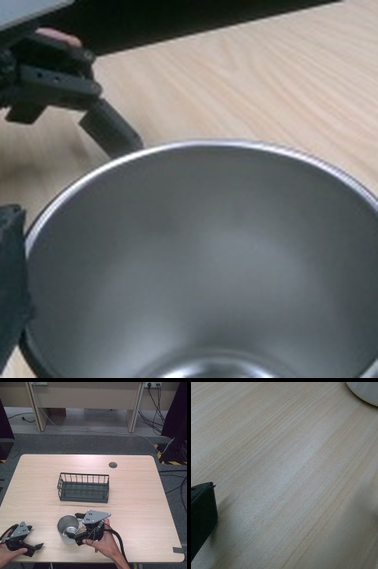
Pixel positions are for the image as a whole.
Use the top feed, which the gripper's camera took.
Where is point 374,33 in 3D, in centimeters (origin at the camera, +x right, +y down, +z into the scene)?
(15.6, -13.0, 43.4)

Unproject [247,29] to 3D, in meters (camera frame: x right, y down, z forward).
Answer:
(0.052, -0.142, 0.458)

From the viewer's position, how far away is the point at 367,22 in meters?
0.455

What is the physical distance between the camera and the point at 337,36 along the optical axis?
0.437 m

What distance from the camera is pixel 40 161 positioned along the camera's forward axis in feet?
1.055

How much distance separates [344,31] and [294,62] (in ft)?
0.236

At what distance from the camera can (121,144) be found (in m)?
0.302

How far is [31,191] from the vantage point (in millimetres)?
298

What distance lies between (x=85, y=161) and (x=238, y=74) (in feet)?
0.474

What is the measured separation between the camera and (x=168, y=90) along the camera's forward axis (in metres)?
0.381

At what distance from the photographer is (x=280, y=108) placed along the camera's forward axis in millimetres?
350

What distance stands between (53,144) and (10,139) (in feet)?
0.107

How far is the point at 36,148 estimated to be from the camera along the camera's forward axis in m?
0.331
